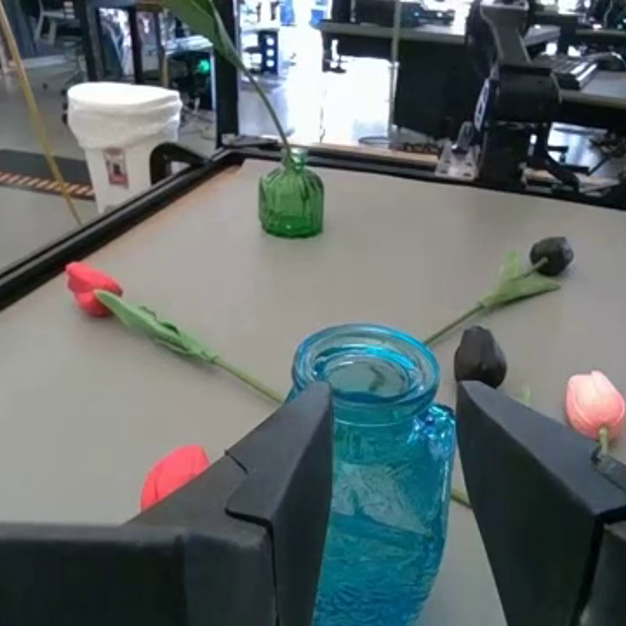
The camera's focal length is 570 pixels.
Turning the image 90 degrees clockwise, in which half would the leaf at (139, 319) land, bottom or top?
top
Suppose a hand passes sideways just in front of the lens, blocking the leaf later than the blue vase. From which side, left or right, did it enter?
right
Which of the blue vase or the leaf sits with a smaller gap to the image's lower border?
the blue vase
